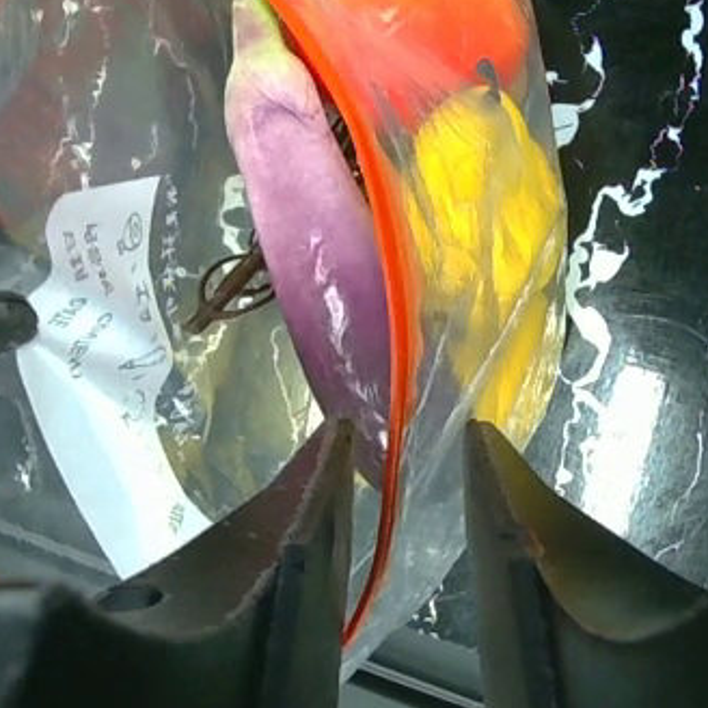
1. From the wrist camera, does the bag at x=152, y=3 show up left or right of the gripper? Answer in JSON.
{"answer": "left"}
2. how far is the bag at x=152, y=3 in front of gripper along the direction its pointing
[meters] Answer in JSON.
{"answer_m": 0.296}
